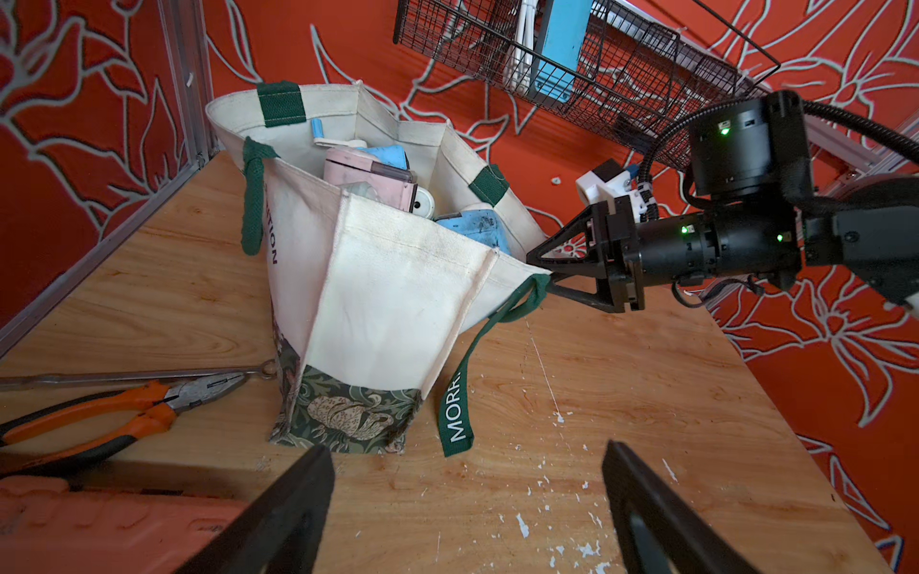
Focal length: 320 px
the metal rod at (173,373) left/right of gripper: left
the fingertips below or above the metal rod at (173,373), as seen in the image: below
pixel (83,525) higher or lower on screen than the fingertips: lower
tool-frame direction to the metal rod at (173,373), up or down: down
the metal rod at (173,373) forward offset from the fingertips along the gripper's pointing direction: 166 mm
